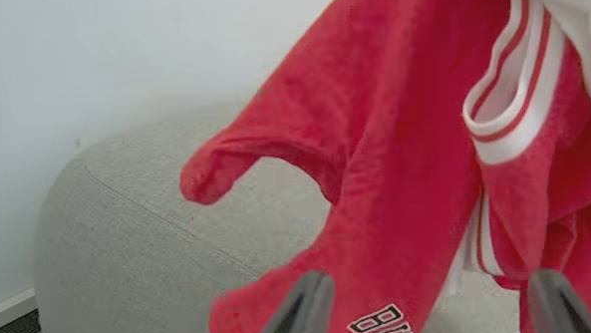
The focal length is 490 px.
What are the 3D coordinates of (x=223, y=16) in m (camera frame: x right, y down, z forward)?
(-0.096, -0.213, 0.786)

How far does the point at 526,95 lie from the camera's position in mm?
171

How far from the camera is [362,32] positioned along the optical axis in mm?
216

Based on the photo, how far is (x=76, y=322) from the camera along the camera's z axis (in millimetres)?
505

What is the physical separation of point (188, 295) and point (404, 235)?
10.48 inches

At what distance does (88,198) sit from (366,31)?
1.167 ft

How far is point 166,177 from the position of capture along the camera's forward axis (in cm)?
48.6

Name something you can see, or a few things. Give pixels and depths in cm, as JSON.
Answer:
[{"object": "clothing", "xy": [397, 166], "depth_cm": 20.3}]

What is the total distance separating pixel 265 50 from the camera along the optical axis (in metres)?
0.890

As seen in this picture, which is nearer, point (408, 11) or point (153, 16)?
point (408, 11)

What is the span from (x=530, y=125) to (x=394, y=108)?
0.183 feet

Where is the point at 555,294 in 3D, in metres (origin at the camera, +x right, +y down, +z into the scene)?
(0.050, 0.025, 0.085)

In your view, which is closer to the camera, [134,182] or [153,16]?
[134,182]

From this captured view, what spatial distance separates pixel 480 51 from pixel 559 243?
0.305ft

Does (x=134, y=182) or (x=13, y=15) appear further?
(x=13, y=15)

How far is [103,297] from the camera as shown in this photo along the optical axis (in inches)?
18.45

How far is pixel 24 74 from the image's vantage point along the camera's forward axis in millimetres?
588

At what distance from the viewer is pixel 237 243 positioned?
0.428 m
